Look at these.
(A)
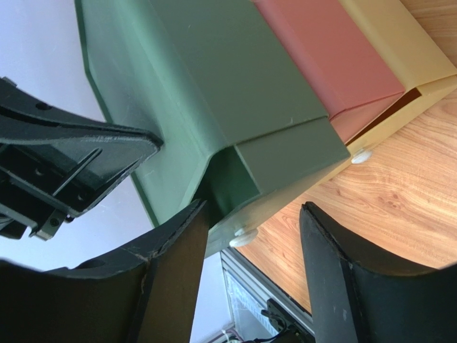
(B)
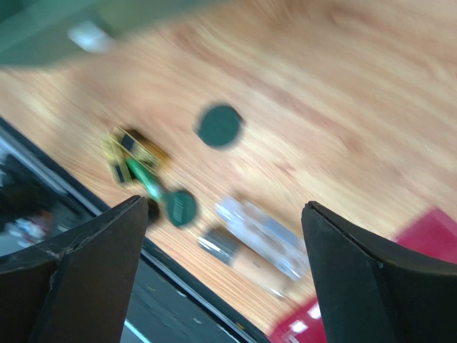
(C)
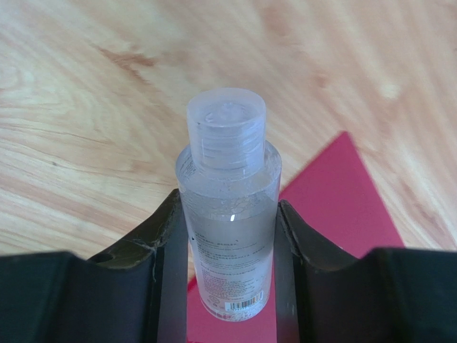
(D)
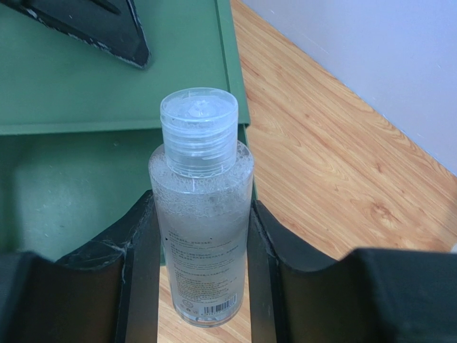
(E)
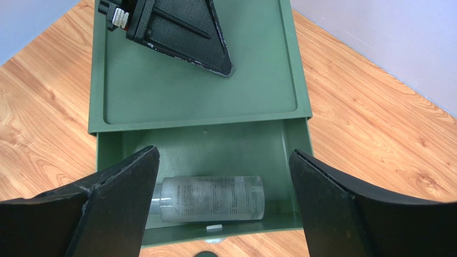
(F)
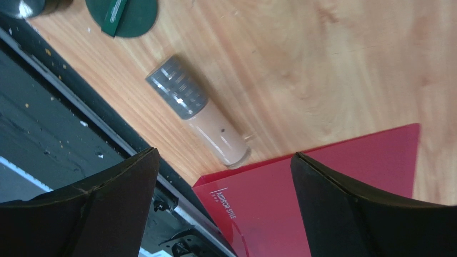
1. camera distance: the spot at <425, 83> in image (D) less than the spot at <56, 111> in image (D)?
no
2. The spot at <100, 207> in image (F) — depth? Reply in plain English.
In camera coordinates, the spot at <100, 207> in image (F) has a depth of 0.080 m.
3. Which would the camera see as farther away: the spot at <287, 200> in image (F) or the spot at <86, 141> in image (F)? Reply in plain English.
Of the spot at <287, 200> in image (F) and the spot at <86, 141> in image (F), the more distant from the viewpoint is the spot at <287, 200> in image (F).
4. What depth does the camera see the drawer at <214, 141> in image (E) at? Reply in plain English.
The distance between the camera and the drawer at <214, 141> in image (E) comes out to 0.260 m.
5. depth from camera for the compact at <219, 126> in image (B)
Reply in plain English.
The distance between the camera and the compact at <219, 126> in image (B) comes out to 0.365 m.
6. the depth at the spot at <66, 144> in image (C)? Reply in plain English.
By my estimate, the spot at <66, 144> in image (C) is 0.141 m from the camera.
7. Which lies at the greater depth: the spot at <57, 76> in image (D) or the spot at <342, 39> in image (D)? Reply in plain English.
From the camera's viewpoint, the farther of the spot at <57, 76> in image (D) and the spot at <342, 39> in image (D) is the spot at <342, 39> in image (D).
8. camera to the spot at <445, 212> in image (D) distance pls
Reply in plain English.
Measured from the camera, the spot at <445, 212> in image (D) is 0.545 m away.
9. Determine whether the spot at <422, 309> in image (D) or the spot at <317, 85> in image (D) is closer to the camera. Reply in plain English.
Between the spot at <422, 309> in image (D) and the spot at <317, 85> in image (D), the one that comes first in depth is the spot at <422, 309> in image (D).
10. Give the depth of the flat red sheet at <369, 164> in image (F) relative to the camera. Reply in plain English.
The flat red sheet at <369, 164> in image (F) appears at a camera distance of 0.254 m.
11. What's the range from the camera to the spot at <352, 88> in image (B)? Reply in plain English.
Seen from the camera, the spot at <352, 88> in image (B) lies at a depth of 0.302 m.
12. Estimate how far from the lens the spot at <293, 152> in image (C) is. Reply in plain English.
The photo places the spot at <293, 152> in image (C) at a depth of 0.202 m.
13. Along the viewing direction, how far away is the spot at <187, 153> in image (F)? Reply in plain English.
The spot at <187, 153> in image (F) appears at a camera distance of 0.256 m.
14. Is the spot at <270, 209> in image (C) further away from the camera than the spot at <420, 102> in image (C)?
no
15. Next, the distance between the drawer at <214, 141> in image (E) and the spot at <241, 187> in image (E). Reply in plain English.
The distance from the drawer at <214, 141> in image (E) to the spot at <241, 187> in image (E) is 0.067 m.
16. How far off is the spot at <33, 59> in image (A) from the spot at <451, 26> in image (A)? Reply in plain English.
The 3D distance between the spot at <451, 26> in image (A) and the spot at <33, 59> in image (A) comes to 0.591 m.
